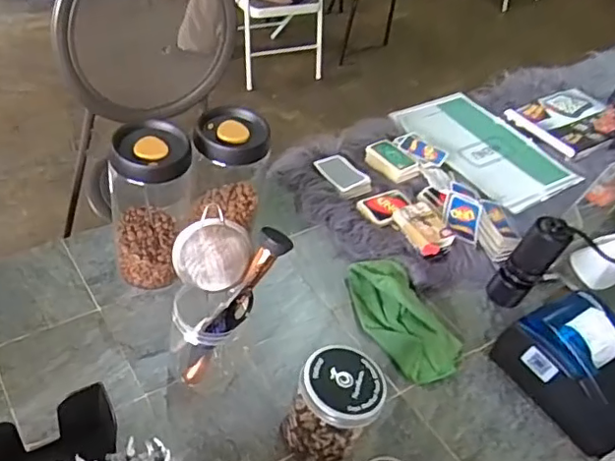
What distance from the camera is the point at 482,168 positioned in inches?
47.26

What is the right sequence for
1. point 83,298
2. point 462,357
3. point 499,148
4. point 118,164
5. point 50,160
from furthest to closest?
point 50,160 → point 499,148 → point 462,357 → point 83,298 → point 118,164

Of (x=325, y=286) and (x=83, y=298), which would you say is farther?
(x=325, y=286)

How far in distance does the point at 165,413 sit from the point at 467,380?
0.417m

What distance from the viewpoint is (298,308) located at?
0.848 meters

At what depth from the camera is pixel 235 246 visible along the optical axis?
0.645 meters

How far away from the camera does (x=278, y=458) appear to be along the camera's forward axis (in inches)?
26.25

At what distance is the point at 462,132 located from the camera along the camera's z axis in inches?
48.94

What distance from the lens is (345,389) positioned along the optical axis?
605mm

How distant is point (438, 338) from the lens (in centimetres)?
82.2

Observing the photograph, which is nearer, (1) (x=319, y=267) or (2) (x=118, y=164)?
(2) (x=118, y=164)

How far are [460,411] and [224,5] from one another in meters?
1.004

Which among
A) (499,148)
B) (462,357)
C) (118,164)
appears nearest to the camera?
(118,164)

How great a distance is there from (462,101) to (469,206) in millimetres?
390

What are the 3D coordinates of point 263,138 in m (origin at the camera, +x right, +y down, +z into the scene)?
(-0.060, -0.121, 0.747)

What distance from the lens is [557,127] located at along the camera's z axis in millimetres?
1314

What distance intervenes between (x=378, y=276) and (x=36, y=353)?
49.5 centimetres

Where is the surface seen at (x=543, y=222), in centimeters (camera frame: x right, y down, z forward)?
(31.8, -1.0, 84.5)

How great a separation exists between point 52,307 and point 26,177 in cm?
178.7

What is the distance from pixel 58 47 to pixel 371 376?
37.90 inches

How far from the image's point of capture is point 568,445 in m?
0.782

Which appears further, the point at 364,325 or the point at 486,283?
the point at 486,283

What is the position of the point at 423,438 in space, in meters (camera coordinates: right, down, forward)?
(0.142, 0.262, 0.736)
